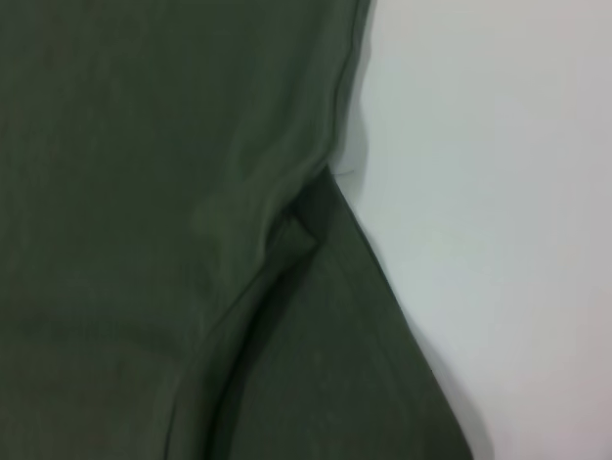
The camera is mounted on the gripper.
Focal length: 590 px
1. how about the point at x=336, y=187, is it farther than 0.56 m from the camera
no
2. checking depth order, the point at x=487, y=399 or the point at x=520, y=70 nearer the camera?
the point at x=487, y=399
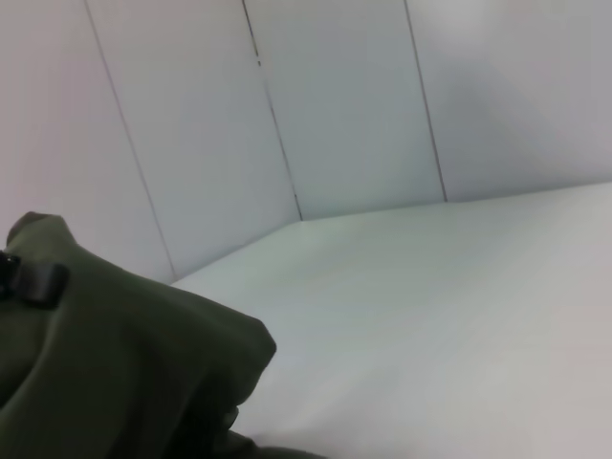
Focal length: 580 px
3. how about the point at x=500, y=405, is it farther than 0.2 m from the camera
yes
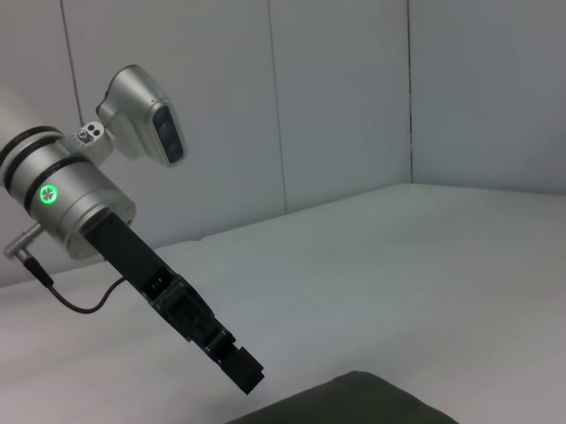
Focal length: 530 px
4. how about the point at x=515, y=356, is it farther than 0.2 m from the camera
yes
